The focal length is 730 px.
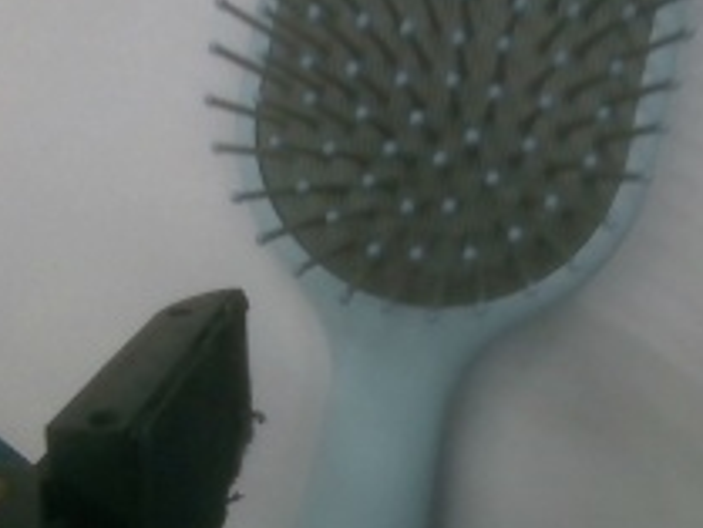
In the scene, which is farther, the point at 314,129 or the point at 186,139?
the point at 186,139

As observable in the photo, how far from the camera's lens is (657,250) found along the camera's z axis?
0.130 meters

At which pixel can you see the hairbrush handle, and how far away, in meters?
(378, 438), 0.129 meters

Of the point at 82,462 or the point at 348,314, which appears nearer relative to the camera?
the point at 82,462

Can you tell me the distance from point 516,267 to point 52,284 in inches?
3.68

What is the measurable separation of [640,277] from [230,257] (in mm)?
78

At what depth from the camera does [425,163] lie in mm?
123

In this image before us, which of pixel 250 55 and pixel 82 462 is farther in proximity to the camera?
pixel 250 55

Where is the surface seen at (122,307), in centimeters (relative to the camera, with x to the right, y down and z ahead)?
(-4.5, 0.9, 15.0)

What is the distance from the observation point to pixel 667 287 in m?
0.129

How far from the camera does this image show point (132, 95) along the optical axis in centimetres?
15.0

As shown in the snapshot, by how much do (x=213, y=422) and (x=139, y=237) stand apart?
7.3cm

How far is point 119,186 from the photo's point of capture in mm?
150

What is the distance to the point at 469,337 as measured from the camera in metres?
0.127

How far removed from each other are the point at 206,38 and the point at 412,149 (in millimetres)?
52

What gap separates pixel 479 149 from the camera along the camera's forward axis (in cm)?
12.1

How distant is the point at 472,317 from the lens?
12.5 cm

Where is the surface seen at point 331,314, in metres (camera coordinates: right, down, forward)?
(-0.003, 0.009, 0.134)
